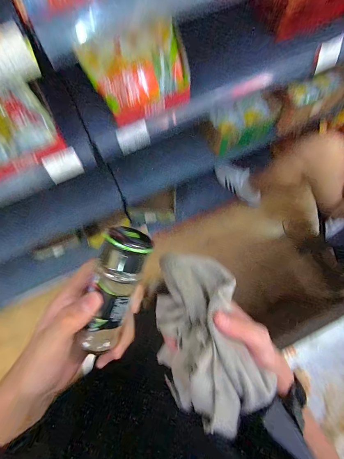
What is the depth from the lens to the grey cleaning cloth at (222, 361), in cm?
23.3
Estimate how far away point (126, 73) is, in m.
0.48
